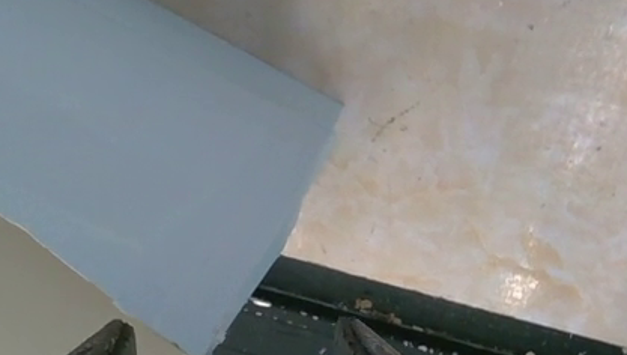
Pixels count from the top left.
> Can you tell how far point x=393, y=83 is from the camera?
Around 35.6 cm.
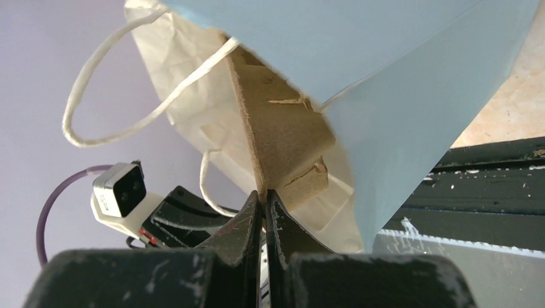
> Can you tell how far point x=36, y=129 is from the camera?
Around 63.9 cm.
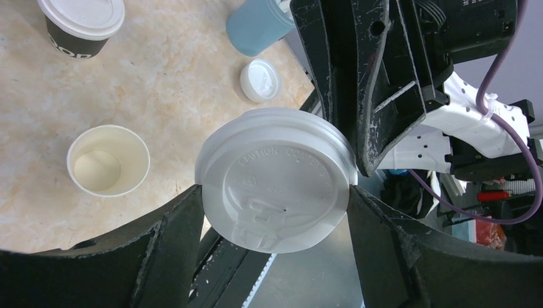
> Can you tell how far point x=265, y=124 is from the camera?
Around 12.8 cm.
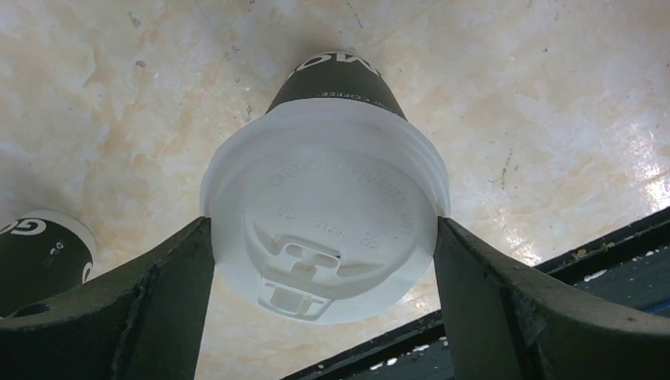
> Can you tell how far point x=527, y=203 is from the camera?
Around 30.2 cm.
